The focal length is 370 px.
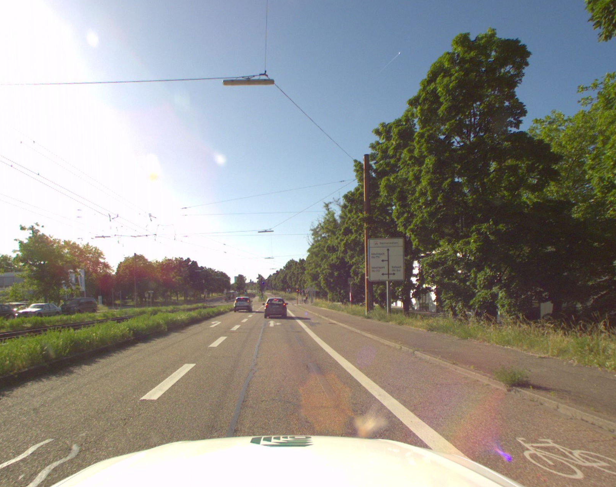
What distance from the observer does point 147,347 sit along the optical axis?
1064 centimetres

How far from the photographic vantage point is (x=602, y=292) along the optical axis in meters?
21.6

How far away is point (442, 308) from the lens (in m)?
16.4

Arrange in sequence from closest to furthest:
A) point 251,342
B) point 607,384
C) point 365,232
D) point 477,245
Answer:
point 607,384, point 251,342, point 477,245, point 365,232

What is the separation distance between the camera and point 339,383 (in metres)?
6.15

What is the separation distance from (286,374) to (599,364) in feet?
20.7

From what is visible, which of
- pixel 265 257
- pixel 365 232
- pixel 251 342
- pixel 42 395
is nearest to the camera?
pixel 42 395

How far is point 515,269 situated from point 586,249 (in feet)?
9.01

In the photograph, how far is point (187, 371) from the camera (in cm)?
697

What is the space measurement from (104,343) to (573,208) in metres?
17.4

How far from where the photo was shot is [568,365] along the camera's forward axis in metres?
7.70

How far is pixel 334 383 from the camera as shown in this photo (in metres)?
6.23

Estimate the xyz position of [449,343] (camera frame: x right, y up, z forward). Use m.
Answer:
(4.11, -2.93, 11.07)

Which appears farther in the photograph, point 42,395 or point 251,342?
point 251,342

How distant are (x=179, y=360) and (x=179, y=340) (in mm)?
4490

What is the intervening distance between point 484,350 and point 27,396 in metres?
9.88

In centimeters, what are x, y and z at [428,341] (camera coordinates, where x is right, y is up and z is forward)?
(374, -306, 1177)

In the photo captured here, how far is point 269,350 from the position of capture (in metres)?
9.88

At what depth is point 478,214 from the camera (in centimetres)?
1605

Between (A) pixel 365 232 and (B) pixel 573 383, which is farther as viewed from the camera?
(A) pixel 365 232

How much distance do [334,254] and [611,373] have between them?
32.8 m

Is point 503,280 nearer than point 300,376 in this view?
No

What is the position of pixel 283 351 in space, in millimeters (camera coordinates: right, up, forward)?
(-695, -2875, 9688)
